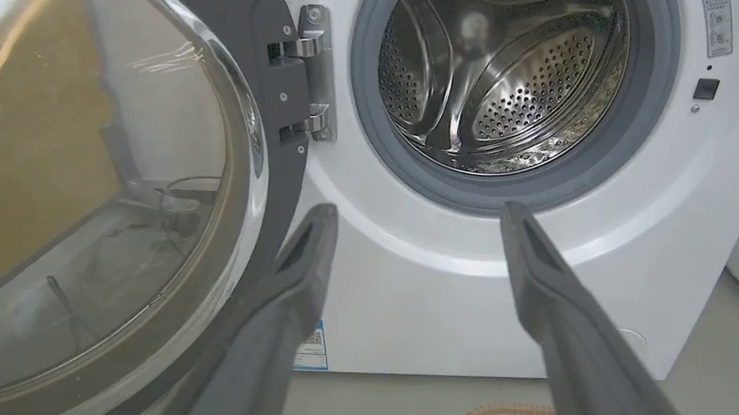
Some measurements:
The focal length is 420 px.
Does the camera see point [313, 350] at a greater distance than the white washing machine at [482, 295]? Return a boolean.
True
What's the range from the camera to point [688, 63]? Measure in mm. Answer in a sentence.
The distance from the camera to point [688, 63] is 370 mm.
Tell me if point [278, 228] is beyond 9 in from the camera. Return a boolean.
True
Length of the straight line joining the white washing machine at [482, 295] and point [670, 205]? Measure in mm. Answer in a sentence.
A string stretched from the white washing machine at [482, 295] to point [670, 205] would measure 251 mm.
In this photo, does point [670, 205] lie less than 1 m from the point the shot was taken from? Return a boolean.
True
